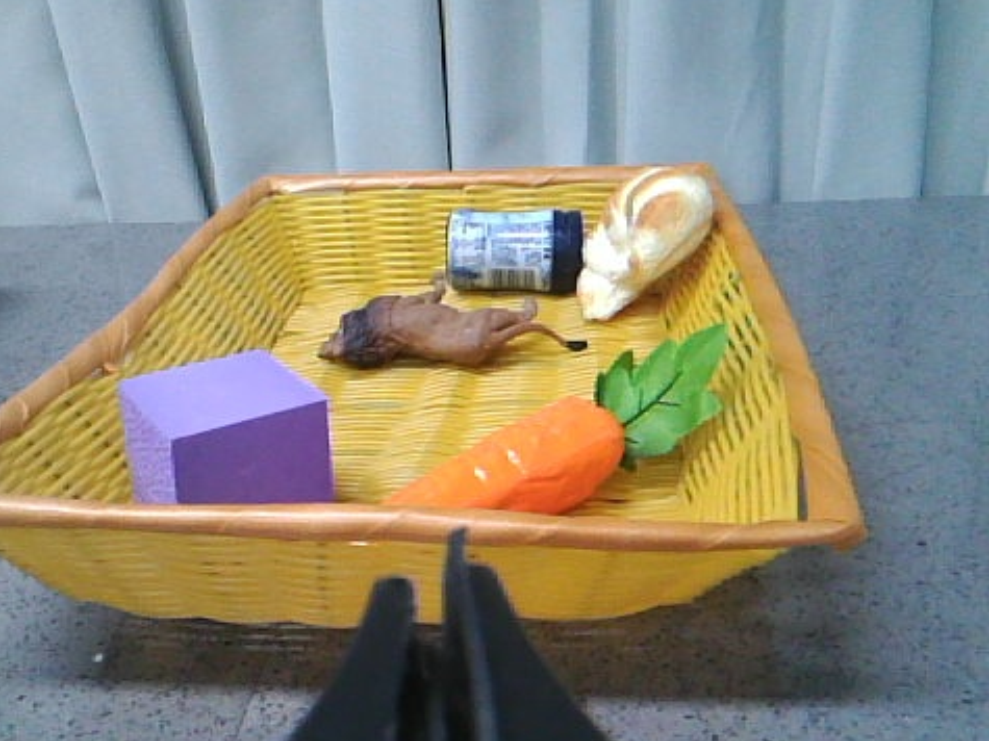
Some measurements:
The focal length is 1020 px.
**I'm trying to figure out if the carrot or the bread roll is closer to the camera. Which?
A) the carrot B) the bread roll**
A)

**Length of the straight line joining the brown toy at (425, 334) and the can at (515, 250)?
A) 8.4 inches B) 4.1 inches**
B)

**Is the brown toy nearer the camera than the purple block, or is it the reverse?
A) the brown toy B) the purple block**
B)

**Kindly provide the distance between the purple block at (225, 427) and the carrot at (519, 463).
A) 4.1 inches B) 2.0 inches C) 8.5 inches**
A)

